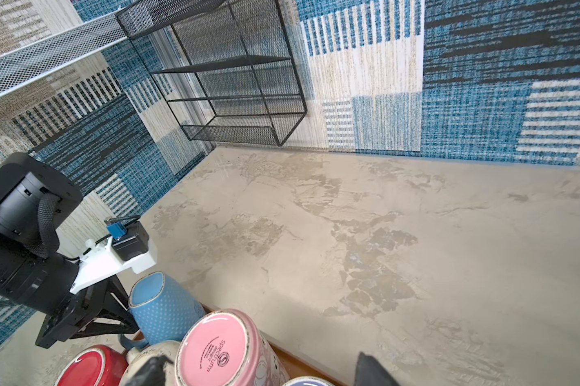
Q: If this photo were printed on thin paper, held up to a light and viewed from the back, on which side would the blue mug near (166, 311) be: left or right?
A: right
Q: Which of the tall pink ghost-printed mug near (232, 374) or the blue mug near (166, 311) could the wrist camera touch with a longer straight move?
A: the blue mug
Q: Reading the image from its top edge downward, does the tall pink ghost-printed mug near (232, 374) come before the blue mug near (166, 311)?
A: no
